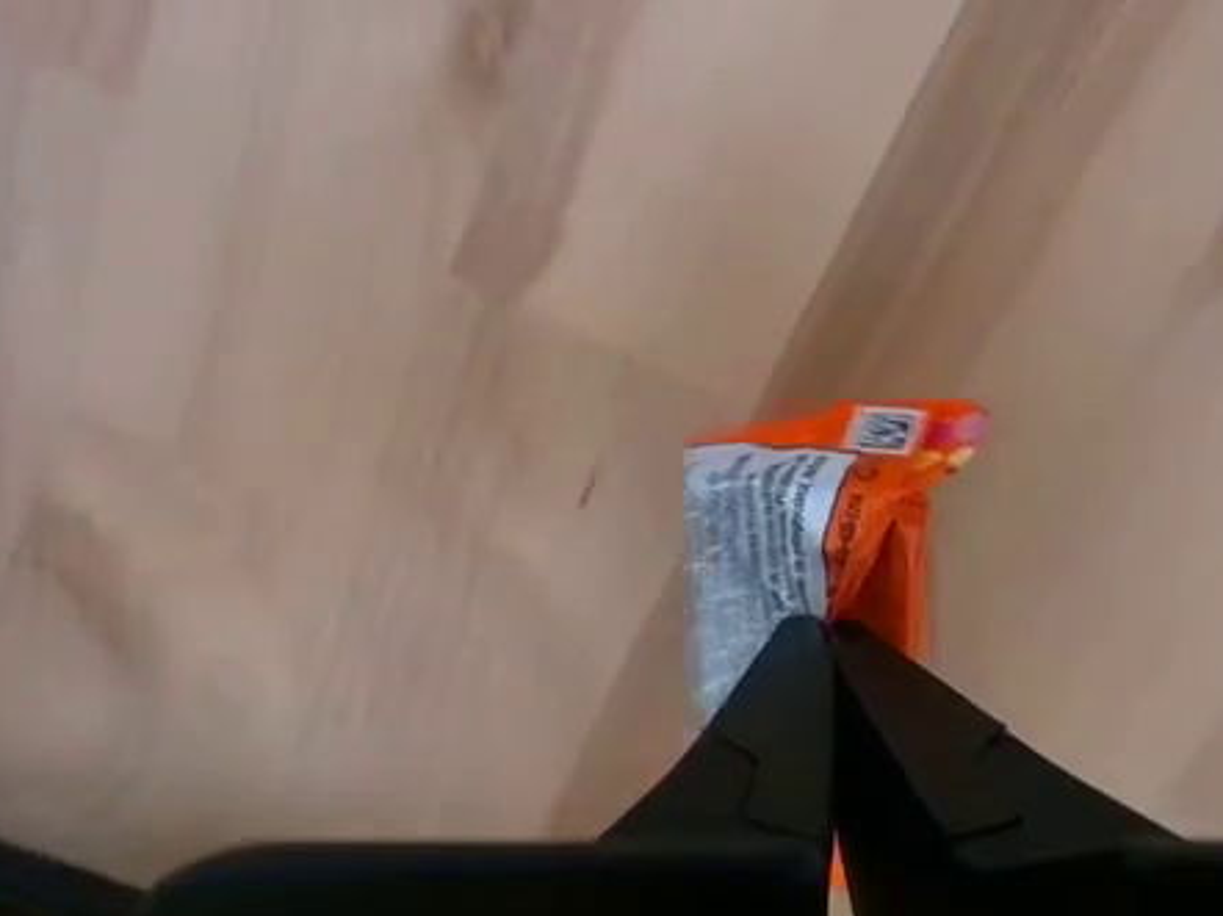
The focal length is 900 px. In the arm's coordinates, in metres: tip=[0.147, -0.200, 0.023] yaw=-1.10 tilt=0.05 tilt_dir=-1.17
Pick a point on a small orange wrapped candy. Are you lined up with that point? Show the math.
Small orange wrapped candy: at (817, 521)
Where the gripper would land: (790, 552)
Error right in the image: about 0.000 m
Error up in the image: about 0.017 m
Image right, in the arm's axes = (cos(yaw), sin(yaw)) = (cos(-1.10), sin(-1.10)) = (0.454, -0.891)
Image up, in the arm's axes = (-sin(yaw), cos(yaw)) = (0.891, 0.454)
Move = error right * image right + error up * image up = 0.000 * (0.454, -0.891) + 0.017 * (0.891, 0.454) = (0.015, 0.008) m
Goal = tip + move = (0.147, -0.200) + (0.015, 0.008) = (0.162, -0.192) m
Length of the move = sqrt(0.015^2 + 0.008^2) = 0.017 m
Lined up (within 0.02 m)? 0.017 < 0.02, so yes
